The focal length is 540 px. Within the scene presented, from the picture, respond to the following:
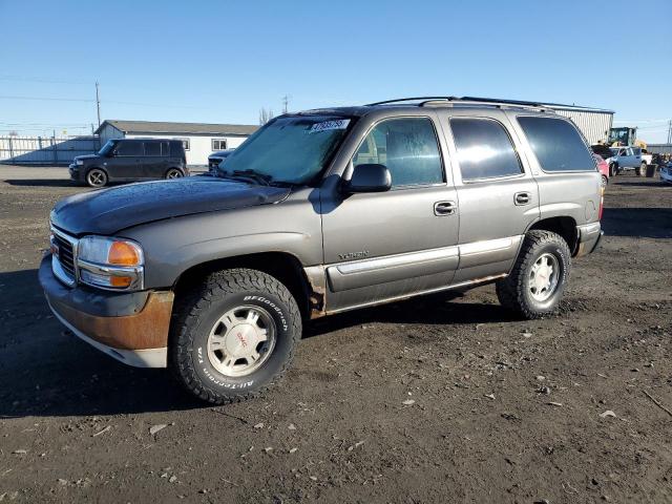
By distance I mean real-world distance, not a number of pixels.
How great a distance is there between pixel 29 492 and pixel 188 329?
109 centimetres

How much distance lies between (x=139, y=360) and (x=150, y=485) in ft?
2.46

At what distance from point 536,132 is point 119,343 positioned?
407cm

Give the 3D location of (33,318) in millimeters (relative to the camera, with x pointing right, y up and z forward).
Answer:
(-2736, -602, 4867)

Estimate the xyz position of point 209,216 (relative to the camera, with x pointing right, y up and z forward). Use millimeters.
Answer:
(-755, 210, 3217)

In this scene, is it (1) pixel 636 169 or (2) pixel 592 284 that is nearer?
(2) pixel 592 284

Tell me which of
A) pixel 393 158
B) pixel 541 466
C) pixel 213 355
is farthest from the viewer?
pixel 393 158

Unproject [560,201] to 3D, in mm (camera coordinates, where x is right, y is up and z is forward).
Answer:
(2106, 478, 5062)

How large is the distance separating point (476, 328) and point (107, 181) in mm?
18716

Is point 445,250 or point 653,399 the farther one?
point 445,250

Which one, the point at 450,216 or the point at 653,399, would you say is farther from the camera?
the point at 450,216

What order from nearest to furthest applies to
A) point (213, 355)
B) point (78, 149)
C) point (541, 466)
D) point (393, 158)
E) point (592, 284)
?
point (541, 466)
point (213, 355)
point (393, 158)
point (592, 284)
point (78, 149)

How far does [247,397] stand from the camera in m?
3.47

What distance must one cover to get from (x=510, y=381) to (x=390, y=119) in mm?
2119

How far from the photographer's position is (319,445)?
298cm

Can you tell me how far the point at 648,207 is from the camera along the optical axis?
15.3 m

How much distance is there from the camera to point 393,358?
165 inches

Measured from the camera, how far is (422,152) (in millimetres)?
4238

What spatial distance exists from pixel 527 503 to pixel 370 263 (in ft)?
6.08

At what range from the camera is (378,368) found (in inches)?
158

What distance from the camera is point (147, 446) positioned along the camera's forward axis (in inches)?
116

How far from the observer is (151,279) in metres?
3.06

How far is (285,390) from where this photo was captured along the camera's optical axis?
365 cm
